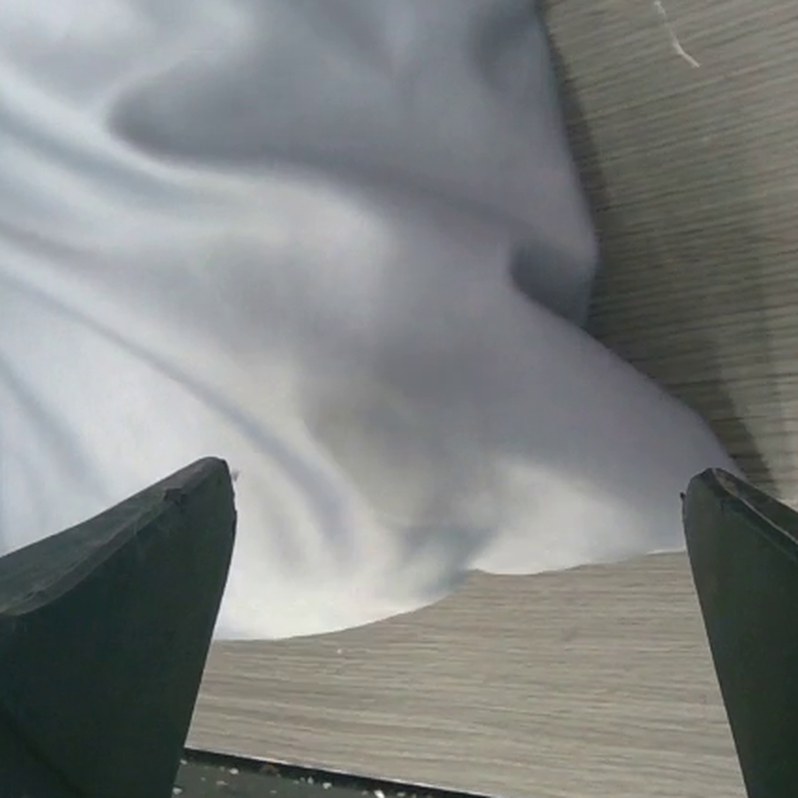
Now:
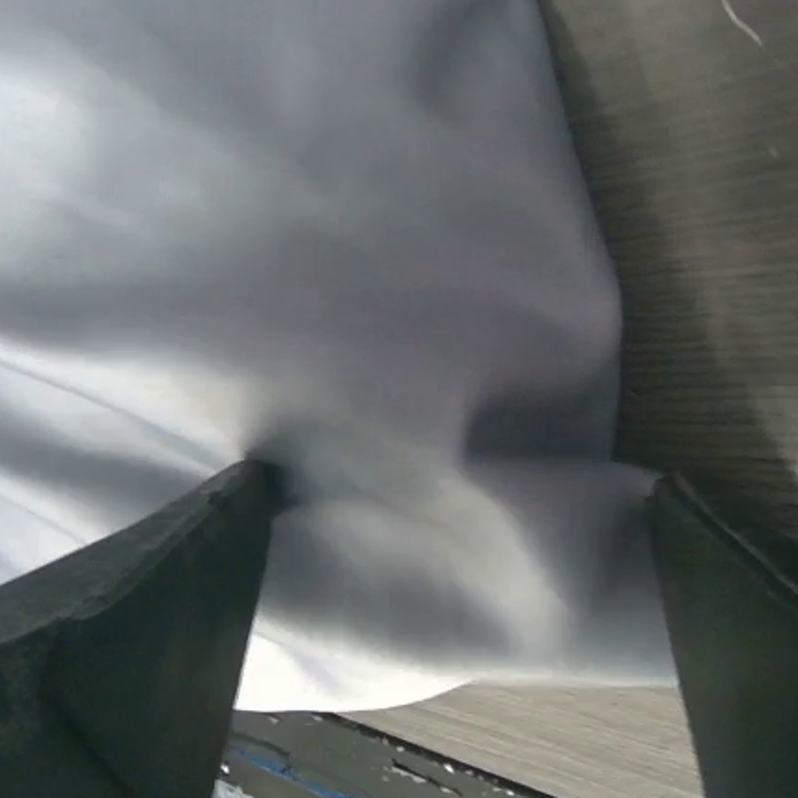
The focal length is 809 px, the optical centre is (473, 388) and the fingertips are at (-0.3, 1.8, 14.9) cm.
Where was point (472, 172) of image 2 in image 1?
[513, 121]
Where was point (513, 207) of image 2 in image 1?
[532, 161]
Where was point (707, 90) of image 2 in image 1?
[660, 99]
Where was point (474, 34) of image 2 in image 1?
[510, 47]
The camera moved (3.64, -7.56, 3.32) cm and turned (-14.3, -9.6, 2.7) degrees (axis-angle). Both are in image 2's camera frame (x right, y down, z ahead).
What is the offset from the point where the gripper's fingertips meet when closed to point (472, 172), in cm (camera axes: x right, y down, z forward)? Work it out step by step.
In image 1: (513, 121)
Lens distortion: small
Corrected for the turn = (513, 121) rotated by (14.3, 9.6, -2.7) degrees = (646, -144)
Shift in y = -144 − 172 = -316 px
Pixels from centre = -144 − 388 = -532 px
Depth = (focal length × move down − pixels from centre × move ahead) / shift = (809 × (-7.56) − (-532) × 3.32) / (-316) = (-6116.04 − (-1766.24)) / (-316) = -4349.8 / (-316) = 13.8 cm
Right of the camera = (x − centre x) × depth / focal length = (472 − 473) × 13.8 / 809 = 0.0 cm
Down from the camera = (y − centre y) × depth / focal length = (172 − 388) × 13.8 / 809 = -3.7 cm
Offset = (right, down, depth) − fingertips = (0.0, -3.7, 13.8) − (-0.3, 1.8, 14.9) = (0.3, -5.5, -1.1) cm
Between the fingers? no
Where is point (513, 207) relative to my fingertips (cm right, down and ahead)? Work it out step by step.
In image 1: (532, 161)
Lens distortion: small
Corrected for the turn = (532, 161) rotated by (14.3, 9.6, -2.7) degrees = (669, -96)
Shift in y = -96 − 207 = -303 px
Pixels from centre = -96 − 388 = -484 px
Depth = (focal length × move down − pixels from centre × move ahead) / shift = (809 × (-7.56) − (-484) × 3.32) / (-303) = (-6116.04 − (-1606.88)) / (-303) = -4509.16 / (-303) = 14.9 cm
Right of the camera = (x − centre x) × depth / focal length = (513 − 473) × 14.9 / 809 = 0.7 cm
Down from the camera = (y − centre y) × depth / focal length = (207 − 388) × 14.9 / 809 = -3.3 cm
Offset = (right, down, depth) − fingertips = (0.7, -3.3, 14.9) − (-0.3, 1.8, 14.9) = (1.0, -5.1, 0.0) cm
Between the fingers? no
